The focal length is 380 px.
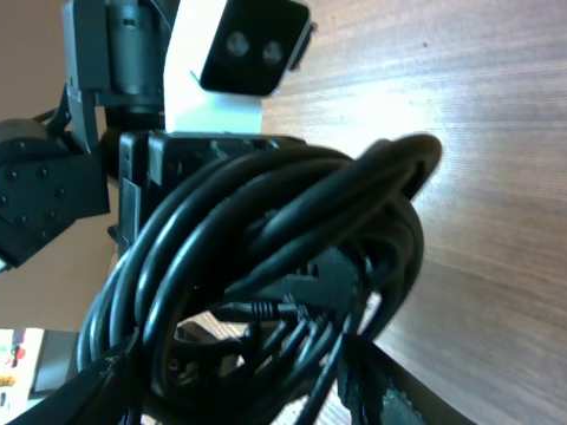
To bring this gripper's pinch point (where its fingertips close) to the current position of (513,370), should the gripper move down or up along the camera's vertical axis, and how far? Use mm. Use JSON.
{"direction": "down", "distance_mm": 66}

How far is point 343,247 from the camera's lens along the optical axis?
11.5cm

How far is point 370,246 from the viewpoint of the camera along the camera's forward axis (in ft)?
0.375

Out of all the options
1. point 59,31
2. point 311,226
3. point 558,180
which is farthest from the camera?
point 59,31

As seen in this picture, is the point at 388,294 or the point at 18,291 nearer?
the point at 388,294

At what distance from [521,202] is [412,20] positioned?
0.640ft

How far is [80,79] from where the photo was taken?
19.5cm

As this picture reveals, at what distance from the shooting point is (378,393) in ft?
0.242

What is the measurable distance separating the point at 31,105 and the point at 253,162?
0.764 m

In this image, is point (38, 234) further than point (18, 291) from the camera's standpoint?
No

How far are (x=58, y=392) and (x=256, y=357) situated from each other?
8.8 cm

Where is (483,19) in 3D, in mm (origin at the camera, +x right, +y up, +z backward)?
(155, 151, -311)

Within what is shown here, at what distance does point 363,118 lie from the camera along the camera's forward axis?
0.381 metres

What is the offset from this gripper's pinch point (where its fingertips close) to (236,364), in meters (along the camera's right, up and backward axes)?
(-0.009, -0.023, -0.049)

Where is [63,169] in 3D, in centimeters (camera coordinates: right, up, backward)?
(-11.9, 2.3, -19.6)

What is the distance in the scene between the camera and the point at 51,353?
2.037 metres

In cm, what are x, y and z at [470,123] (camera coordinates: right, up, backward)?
(14.2, 6.8, -30.5)

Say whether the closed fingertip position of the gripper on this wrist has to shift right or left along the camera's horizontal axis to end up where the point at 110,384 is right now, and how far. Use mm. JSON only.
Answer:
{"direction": "left", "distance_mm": 23}

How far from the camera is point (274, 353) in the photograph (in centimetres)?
14.3

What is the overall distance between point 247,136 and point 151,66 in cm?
8.8

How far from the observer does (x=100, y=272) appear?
32.56 inches

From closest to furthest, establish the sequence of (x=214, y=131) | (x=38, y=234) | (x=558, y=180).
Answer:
(x=214, y=131)
(x=38, y=234)
(x=558, y=180)

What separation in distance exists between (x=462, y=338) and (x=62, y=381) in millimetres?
2546

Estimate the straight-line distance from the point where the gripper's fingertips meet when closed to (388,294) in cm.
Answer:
5.3

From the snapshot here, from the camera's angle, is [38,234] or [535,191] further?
[535,191]

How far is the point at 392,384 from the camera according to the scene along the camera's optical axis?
0.228ft

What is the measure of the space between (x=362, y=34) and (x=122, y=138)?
327mm
